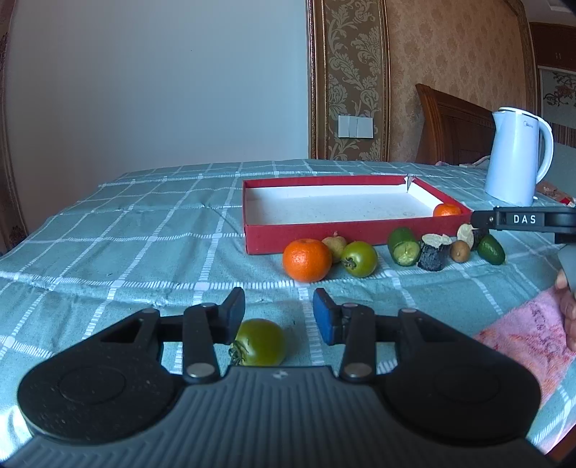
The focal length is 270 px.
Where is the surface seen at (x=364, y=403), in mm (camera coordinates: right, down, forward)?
(18, 38, 48)

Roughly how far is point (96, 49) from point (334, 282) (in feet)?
3.591

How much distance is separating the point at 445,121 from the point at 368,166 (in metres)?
0.823

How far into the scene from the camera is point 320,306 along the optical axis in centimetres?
11.6

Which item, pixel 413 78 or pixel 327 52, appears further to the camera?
pixel 413 78

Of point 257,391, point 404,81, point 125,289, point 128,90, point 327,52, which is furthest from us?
point 404,81

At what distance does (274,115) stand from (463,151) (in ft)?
3.628

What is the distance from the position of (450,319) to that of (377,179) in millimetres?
334

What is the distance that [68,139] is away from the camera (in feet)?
2.387

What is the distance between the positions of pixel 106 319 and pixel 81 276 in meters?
0.095

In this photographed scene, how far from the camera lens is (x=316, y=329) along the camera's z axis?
0.183 metres

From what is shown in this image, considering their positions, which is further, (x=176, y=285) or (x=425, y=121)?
(x=425, y=121)

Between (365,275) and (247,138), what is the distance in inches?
32.68

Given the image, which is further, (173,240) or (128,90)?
(128,90)

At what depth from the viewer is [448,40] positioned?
107.6 centimetres

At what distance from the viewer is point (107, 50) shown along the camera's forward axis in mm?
664

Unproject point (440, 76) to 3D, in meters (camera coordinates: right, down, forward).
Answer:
(0.911, -0.864, 1.144)

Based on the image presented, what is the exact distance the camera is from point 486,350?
0.056m

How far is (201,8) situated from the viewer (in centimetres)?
70.5

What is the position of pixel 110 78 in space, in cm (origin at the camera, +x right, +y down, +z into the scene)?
(-61.5, -54.4, 71.2)

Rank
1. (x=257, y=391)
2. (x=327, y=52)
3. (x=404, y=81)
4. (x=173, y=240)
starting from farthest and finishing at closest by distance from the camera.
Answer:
(x=404, y=81) > (x=327, y=52) > (x=173, y=240) > (x=257, y=391)

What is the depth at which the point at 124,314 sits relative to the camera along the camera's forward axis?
189 mm

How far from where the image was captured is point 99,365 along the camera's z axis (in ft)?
0.171
